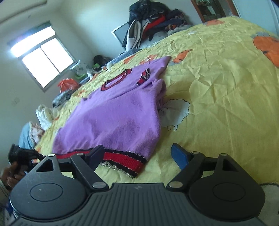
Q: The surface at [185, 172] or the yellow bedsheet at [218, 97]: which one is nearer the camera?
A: surface at [185, 172]
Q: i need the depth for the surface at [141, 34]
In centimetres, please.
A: 177.1
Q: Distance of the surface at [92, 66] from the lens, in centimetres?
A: 296.4
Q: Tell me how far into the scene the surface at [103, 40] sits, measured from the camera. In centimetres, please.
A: 270.8
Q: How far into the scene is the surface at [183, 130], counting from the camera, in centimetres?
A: 16.2
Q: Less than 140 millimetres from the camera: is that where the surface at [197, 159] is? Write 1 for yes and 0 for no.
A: 1
